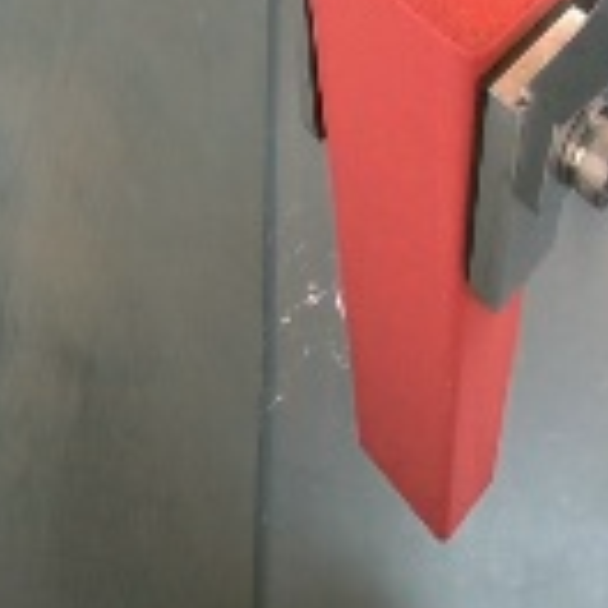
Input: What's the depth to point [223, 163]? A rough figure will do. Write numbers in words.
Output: Three hundred eighty-five millimetres.
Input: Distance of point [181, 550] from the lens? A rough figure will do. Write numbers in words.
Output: Two hundred ninety-six millimetres.
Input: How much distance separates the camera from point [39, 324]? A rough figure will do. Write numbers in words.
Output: Two hundred eighty-seven millimetres.
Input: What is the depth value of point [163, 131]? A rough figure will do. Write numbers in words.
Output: Three hundred sixty-four millimetres.
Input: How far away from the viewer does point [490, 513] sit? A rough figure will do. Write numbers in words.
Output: Three hundred twenty-five millimetres.
